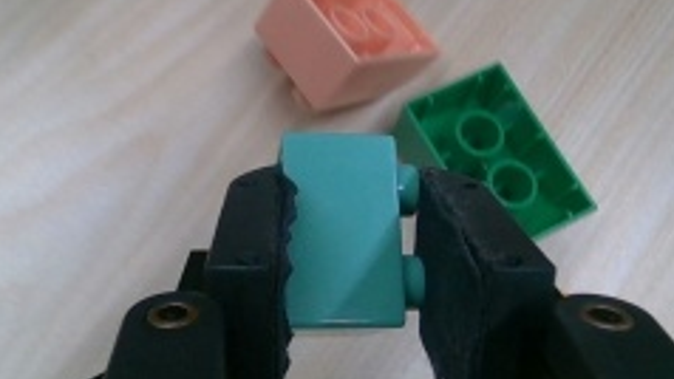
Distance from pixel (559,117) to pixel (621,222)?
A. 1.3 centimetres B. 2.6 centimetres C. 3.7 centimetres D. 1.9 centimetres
C
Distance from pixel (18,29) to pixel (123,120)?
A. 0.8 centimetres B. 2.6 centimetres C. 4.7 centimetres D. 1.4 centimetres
C
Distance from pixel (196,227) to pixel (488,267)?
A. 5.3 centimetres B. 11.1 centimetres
B
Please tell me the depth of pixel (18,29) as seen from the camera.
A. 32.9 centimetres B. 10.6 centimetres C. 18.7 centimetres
C
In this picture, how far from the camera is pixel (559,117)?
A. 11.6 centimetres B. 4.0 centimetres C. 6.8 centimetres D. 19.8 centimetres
D
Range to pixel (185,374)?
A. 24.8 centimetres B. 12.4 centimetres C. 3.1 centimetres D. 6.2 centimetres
D
